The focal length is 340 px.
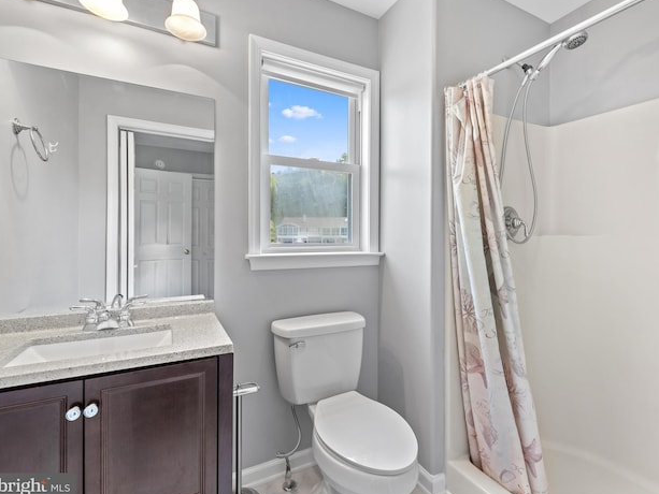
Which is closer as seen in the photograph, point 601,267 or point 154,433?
point 154,433

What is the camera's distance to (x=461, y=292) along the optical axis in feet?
5.10

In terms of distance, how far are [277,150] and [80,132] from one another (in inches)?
33.8

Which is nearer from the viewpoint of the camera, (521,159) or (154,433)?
(154,433)

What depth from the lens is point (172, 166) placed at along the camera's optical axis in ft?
4.99

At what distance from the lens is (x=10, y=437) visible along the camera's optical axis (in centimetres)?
92

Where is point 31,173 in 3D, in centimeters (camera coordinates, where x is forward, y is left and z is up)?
(131, 115, 28)

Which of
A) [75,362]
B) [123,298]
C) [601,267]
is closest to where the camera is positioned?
[75,362]

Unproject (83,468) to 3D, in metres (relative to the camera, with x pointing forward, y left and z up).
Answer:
(0.99, 0.71, -0.64)

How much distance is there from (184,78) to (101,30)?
337mm

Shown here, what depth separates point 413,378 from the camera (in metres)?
1.72

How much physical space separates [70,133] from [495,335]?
1.96 metres

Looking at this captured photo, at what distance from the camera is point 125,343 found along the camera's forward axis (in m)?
1.32

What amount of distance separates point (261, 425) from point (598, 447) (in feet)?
5.63

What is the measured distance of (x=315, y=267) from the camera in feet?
5.96

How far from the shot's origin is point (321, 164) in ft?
6.27

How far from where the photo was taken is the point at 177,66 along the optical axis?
1512mm

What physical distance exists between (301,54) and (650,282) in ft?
6.68

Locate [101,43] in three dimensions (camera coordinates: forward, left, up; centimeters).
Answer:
(139, 94, 84)

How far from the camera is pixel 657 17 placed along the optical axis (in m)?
1.59

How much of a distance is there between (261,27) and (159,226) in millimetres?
1101

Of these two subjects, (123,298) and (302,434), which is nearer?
(123,298)

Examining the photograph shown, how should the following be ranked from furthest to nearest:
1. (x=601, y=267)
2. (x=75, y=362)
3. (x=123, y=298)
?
(x=601, y=267)
(x=123, y=298)
(x=75, y=362)
